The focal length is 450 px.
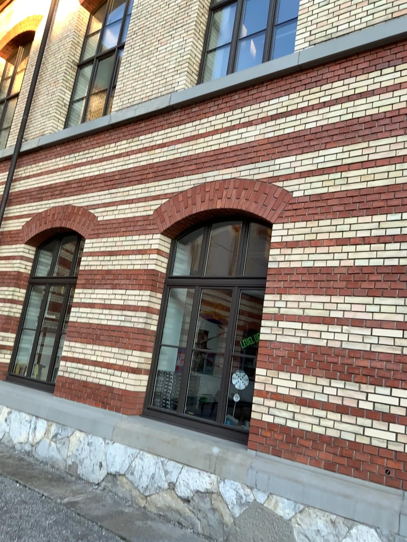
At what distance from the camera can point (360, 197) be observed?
171 inches

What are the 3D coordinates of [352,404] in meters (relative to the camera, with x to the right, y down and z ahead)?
(1.30, 1.21, 3.93)

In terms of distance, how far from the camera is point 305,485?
3.91 m

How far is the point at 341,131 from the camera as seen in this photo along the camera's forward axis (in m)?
4.70

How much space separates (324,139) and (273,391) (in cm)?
267

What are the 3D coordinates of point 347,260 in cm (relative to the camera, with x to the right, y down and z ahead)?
(137, -5, 427)

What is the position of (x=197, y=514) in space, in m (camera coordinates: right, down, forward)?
(-0.06, 2.45, 4.42)

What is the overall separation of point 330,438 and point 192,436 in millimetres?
1523

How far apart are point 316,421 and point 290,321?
37.5 inches

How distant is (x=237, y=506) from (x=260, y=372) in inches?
48.7

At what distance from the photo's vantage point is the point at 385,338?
387 centimetres

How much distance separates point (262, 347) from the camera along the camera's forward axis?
15.1 feet

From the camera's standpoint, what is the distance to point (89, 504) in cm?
459

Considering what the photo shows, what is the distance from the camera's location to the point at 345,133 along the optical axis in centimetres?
465

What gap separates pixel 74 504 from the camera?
15.0 feet

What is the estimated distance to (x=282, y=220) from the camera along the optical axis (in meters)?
4.84

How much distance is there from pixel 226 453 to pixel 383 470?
58.5 inches
